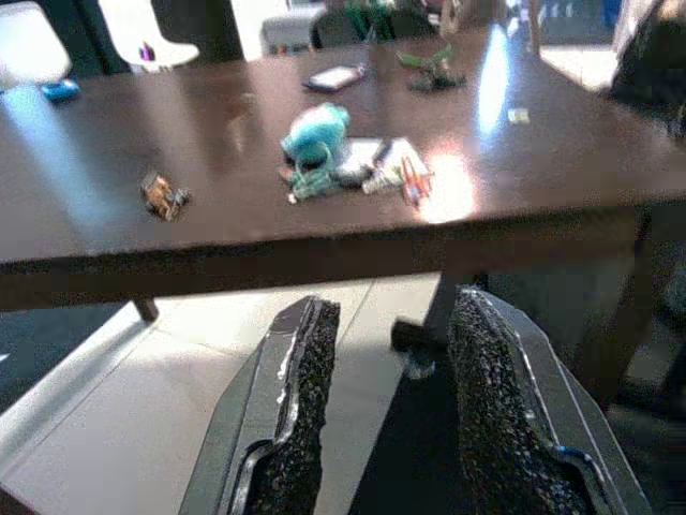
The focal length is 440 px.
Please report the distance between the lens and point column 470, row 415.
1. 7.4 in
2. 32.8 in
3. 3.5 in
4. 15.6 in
3
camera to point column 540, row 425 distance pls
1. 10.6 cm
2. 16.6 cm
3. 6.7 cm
3
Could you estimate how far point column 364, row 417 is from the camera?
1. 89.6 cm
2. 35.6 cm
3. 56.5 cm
1
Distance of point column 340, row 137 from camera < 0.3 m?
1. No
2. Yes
1
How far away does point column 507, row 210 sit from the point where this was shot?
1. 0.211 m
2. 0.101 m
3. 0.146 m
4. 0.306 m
4
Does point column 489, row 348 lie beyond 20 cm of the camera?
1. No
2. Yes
1
